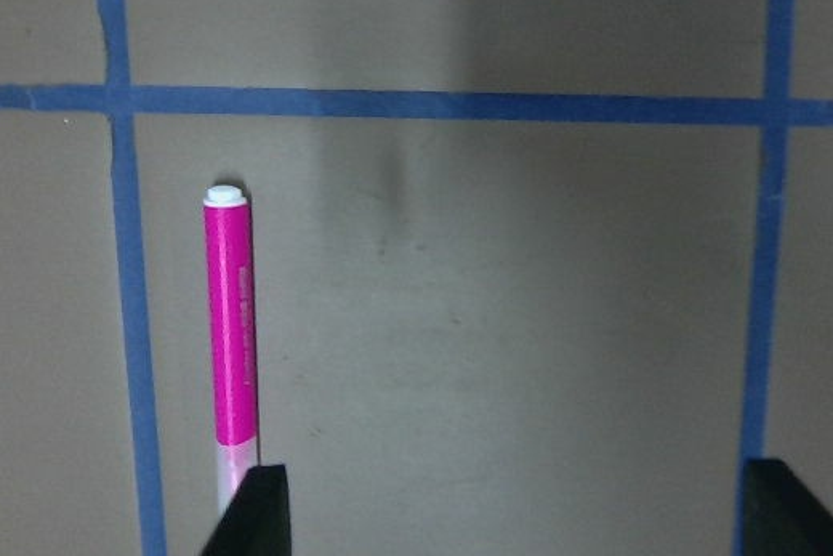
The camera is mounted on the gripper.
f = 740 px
Looking at the image, is the pen at (228,324) situated on the gripper's left or right? Tell me briefly. Answer: Should be left.
Tell me the distance between the camera and the pen at (228,324). Give it in mm. Tell me briefly. Answer: It's about 282 millimetres away.
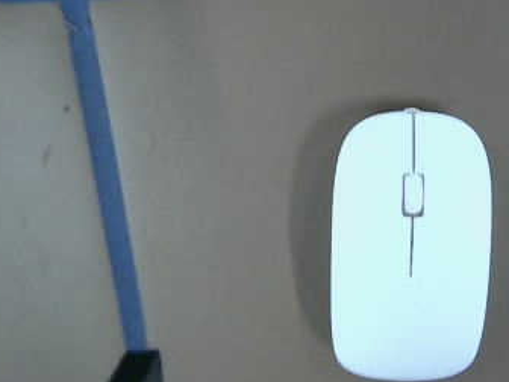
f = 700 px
Looking at the image, is the mouse at (411,246) situated on the gripper's left or right? Tell me briefly. Answer: Should be right.
Tell me the distance between the camera and the mouse at (411,246). Give it in mm. Tell me briefly. Answer: It's about 253 millimetres away.
